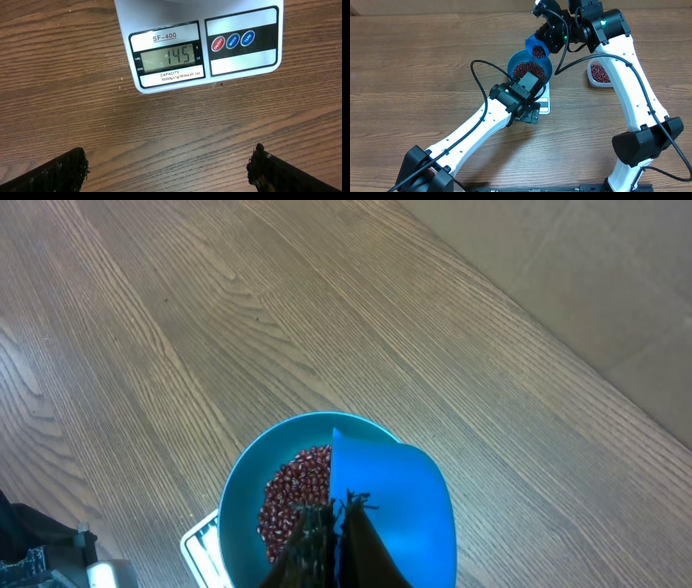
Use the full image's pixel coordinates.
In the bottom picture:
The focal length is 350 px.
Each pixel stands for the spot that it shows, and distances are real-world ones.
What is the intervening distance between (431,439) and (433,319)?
0.154 m

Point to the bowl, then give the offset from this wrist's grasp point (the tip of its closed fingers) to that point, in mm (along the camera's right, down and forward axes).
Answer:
(240, 514), offset (-87, 70, 204)

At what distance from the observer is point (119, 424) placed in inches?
16.32

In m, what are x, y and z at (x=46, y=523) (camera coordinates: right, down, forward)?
(-0.185, 0.082, 0.217)

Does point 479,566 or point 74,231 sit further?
point 74,231

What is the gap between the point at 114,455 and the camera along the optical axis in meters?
0.402

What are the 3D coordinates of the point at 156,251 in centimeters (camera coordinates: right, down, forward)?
(-27.2, -20.6, 50.6)

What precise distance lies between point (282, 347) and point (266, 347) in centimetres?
2.1

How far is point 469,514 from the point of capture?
35.9 centimetres

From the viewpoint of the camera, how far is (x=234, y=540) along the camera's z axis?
284mm

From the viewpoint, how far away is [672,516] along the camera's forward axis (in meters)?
0.347

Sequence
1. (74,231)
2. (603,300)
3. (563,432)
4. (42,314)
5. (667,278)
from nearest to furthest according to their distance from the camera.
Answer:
(667,278)
(603,300)
(563,432)
(42,314)
(74,231)

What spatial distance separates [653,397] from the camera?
14.54 inches

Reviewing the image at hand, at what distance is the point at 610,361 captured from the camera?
1.256 feet

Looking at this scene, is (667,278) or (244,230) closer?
(667,278)

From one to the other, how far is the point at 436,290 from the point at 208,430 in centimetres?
33.3

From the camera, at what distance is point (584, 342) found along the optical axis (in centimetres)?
39.6

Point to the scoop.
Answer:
(395, 497)

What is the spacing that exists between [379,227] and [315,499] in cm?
38.6
